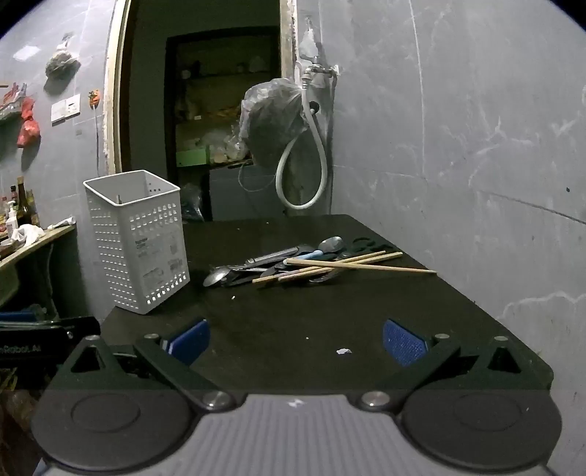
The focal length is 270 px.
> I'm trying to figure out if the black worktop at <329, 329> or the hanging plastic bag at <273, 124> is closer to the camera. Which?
The black worktop
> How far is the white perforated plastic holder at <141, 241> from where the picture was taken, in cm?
28.6 centimeters
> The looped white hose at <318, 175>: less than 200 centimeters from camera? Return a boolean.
True
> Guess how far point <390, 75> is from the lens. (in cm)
43.5 centimeters
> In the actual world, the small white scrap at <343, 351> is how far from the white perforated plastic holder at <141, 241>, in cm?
25.6 centimeters
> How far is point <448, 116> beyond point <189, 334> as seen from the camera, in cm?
20.5 centimeters
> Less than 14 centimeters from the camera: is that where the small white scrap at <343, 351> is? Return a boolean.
False
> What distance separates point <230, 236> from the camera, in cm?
60.2 centimeters
